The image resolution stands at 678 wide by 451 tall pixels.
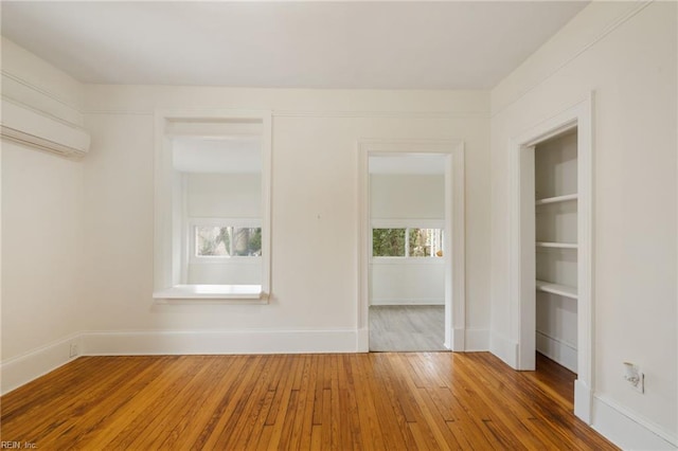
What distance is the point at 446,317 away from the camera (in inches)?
128

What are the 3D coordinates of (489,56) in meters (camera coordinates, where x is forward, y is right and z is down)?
(2.48, 1.27, -1.42)

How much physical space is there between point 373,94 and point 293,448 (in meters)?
3.04

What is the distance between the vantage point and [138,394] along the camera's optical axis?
2225mm

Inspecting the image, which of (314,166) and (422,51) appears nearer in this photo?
(422,51)

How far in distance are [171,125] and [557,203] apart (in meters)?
3.95

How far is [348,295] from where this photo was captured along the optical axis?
3.05 meters

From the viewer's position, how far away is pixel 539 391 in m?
2.29

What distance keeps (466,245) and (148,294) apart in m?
3.30

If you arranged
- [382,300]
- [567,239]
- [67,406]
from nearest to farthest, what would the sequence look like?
1. [67,406]
2. [567,239]
3. [382,300]

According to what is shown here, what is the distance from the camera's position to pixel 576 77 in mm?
2047

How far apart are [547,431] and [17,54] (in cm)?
468

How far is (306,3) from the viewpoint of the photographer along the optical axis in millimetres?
1890

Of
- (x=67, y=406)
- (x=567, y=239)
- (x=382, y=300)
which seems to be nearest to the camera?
(x=67, y=406)

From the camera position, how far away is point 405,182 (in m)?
6.01

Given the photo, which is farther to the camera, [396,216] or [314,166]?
[396,216]

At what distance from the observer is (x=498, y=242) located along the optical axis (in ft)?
9.73

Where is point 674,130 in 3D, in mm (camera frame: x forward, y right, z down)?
(1465, 1667, -472)

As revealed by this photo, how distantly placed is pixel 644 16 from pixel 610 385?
2113 mm

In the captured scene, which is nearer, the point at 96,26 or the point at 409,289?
the point at 96,26

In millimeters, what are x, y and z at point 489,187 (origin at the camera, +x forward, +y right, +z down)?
(3104, 1591, -396)

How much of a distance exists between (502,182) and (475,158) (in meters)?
0.40

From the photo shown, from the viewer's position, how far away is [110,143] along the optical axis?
297cm
